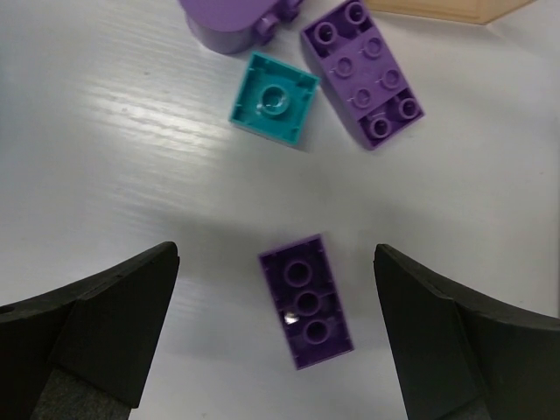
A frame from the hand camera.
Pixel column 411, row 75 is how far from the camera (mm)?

It's about 177 millimeters away.

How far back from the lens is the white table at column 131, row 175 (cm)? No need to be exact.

Roughly 17 centimeters from the viewpoint.

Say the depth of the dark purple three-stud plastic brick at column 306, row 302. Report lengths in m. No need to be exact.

The camera is 0.17 meters from the dark purple three-stud plastic brick at column 306, row 302.

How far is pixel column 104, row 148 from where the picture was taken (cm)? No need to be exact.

The camera is 16 centimeters from pixel column 104, row 148.

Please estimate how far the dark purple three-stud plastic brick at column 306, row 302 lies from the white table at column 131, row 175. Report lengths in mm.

It's about 106 millimeters.

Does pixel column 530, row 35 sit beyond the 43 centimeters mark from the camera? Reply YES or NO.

NO

